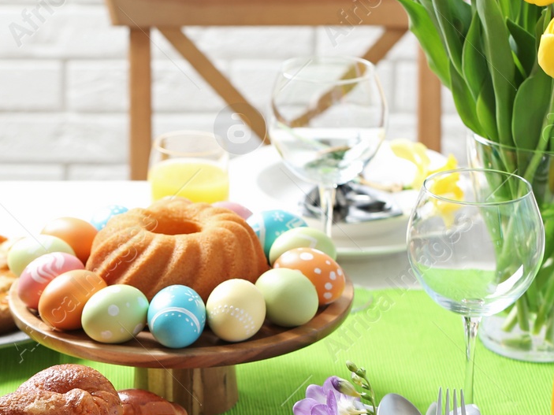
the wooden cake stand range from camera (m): 1.42
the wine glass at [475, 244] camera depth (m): 1.38
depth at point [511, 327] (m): 1.62
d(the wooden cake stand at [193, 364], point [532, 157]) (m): 0.35
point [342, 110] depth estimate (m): 1.72
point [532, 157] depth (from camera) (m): 1.53
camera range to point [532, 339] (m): 1.61
